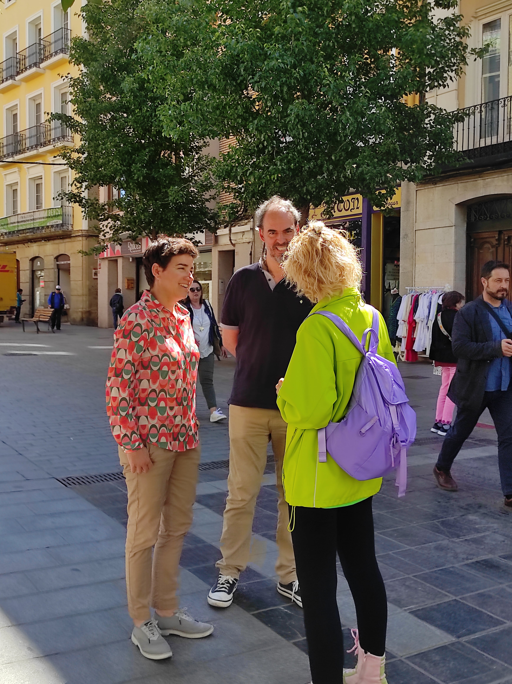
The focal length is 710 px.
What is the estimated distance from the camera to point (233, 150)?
1252 cm

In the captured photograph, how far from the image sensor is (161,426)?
121 inches

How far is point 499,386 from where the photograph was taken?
5.46m

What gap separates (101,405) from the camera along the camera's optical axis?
10305 mm

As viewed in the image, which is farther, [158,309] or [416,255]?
[416,255]

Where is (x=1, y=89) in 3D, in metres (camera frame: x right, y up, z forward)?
(-14.23, 14.12, 39.88)

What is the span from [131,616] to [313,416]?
1.35 m

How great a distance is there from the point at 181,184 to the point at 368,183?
651cm

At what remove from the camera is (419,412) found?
9.85 metres

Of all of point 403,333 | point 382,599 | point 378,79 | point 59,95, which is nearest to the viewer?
point 382,599

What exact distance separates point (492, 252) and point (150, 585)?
537 inches

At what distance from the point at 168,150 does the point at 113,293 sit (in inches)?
664

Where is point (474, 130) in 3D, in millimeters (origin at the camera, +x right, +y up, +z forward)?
(4663, 4515, 15195)

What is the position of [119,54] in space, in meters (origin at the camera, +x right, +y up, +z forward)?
(-3.26, 6.91, 17.09)

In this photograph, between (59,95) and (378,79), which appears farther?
(59,95)

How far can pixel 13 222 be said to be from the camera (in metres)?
40.0

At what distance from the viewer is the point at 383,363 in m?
2.62

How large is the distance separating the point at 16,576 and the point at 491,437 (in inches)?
231

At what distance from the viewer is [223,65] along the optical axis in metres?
11.6

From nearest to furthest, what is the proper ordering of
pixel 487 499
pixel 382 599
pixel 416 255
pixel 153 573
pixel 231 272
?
pixel 382 599 < pixel 153 573 < pixel 487 499 < pixel 416 255 < pixel 231 272

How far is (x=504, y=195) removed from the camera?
14.9m

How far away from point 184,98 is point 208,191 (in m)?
4.94

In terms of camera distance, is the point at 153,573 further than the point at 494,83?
No
